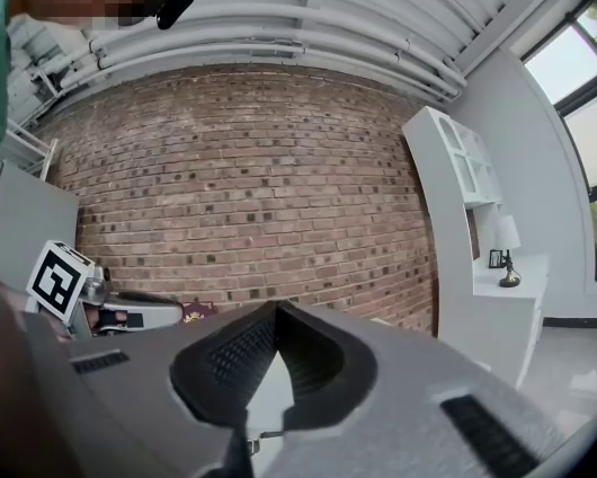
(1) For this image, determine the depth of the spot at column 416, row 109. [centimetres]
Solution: It's about 123.5 cm away.
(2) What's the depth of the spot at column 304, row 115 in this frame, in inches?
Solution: I'd estimate 35.7 in.
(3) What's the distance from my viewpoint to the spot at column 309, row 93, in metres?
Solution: About 0.940 m.
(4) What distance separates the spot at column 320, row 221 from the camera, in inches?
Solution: Maybe 33.9 in.
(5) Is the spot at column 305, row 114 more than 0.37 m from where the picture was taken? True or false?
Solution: true
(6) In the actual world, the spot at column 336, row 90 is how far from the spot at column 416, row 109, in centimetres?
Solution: Around 92.2 cm, point to point.
